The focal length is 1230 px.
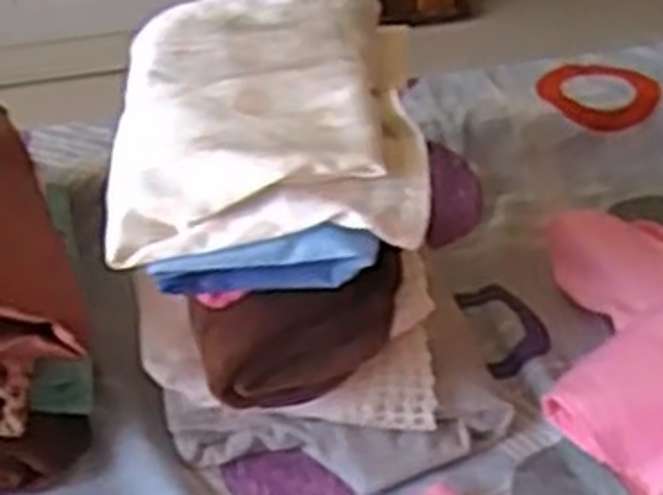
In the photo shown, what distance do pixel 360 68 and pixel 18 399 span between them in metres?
0.264

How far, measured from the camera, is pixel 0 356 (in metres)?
0.664

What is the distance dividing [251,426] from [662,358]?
0.815 feet

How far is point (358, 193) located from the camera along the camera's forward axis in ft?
2.092

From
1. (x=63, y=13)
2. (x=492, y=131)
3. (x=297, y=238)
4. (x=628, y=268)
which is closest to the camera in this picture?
(x=297, y=238)

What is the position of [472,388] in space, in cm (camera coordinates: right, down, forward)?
(8.5, 8.6, 75.0)

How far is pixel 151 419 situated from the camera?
2.456ft

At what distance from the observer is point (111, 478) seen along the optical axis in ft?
2.382

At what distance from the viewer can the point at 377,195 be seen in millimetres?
640

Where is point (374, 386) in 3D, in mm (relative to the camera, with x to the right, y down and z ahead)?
(25, 82, 728)

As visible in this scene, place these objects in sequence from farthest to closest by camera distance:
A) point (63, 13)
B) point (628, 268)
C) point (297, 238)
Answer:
point (63, 13)
point (628, 268)
point (297, 238)

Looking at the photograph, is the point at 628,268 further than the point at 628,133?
No

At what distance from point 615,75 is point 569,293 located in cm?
23.7

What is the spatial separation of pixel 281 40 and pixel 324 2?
0.062 m

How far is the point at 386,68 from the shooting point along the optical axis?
73.3 cm

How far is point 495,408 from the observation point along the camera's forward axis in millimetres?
744

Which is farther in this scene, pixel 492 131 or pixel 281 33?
pixel 492 131

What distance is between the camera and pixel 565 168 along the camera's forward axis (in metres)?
0.950

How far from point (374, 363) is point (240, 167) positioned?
6.43 inches

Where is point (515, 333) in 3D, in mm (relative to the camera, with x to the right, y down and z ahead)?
(122, 57, 824)

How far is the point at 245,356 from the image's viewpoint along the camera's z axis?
66.8 cm

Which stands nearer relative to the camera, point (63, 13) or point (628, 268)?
point (628, 268)

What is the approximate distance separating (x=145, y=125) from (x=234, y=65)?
0.064 m
